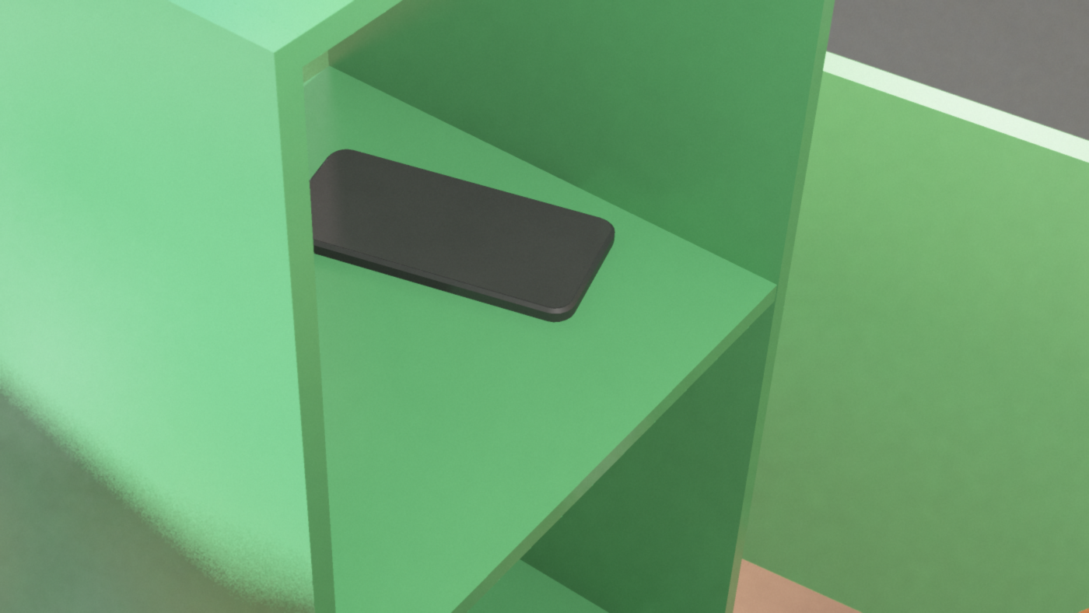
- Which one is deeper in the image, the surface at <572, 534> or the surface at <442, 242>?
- The surface at <572, 534>, by depth.
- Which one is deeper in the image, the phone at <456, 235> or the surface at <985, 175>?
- The surface at <985, 175>, by depth.
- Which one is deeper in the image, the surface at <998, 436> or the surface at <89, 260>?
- The surface at <998, 436>, by depth.
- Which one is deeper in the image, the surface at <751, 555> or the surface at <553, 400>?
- The surface at <751, 555>, by depth.
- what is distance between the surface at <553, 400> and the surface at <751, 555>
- That's roughly 713 mm.
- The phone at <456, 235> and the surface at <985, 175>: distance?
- Somewhere around 427 mm.
